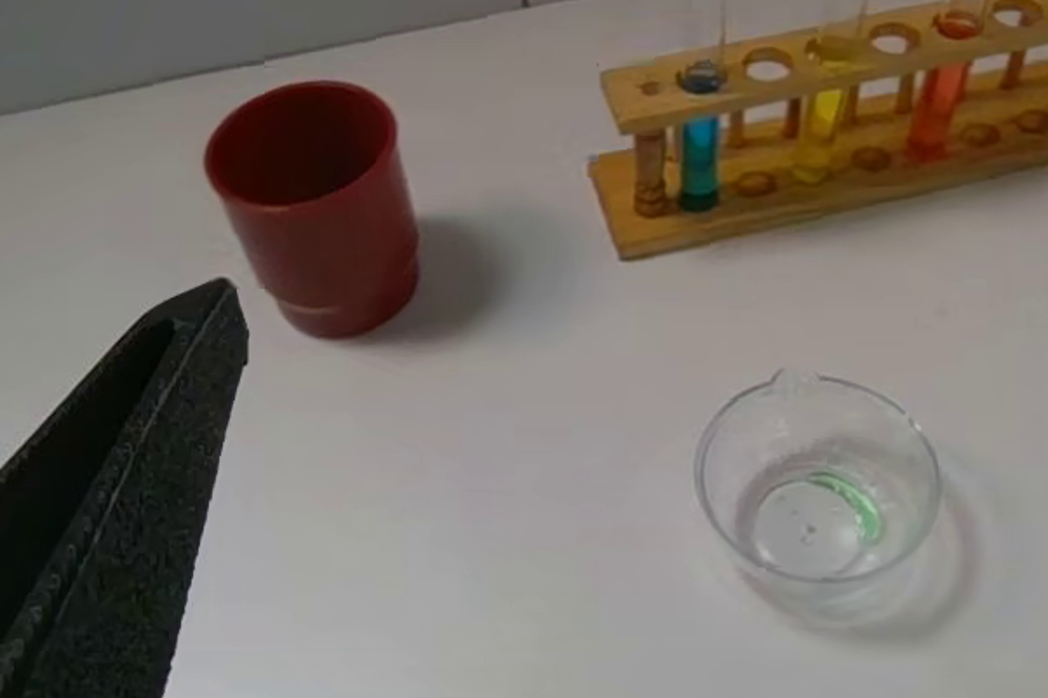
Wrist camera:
If the emptied test tube at (x=958, y=21) tows the dark red cup at (x=300, y=155) behind it, which way is the pair heading in the image, right or left?
A. right
B. left
A
If this photo were flipped top to bottom, would the dark red cup at (x=300, y=155) appear to the right or left of the emptied test tube at (x=958, y=21)?
A. right
B. left
B
